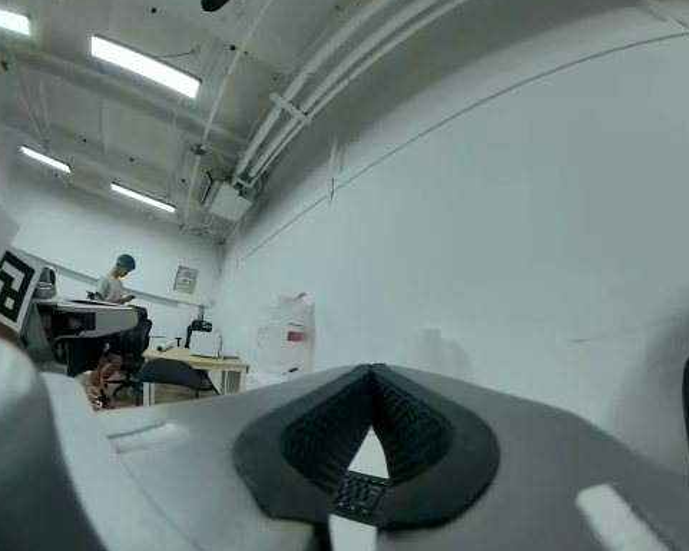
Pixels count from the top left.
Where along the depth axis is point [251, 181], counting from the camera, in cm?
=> About 252.2 centimeters
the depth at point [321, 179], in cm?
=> About 185.6 centimeters
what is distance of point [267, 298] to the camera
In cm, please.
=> About 212.3 centimeters
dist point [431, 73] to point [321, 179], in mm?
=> About 1254 millimeters
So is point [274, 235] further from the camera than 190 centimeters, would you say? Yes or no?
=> Yes
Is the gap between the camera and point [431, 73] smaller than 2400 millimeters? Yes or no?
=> Yes
